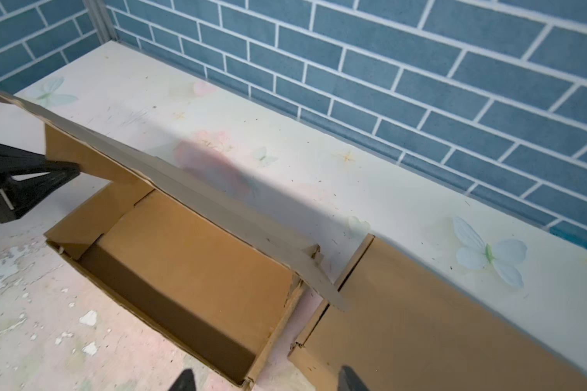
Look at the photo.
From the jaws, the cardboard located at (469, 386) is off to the right as seen in the photo.
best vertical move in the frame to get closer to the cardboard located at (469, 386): down
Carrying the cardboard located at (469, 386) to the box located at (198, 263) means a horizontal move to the left in the frame.
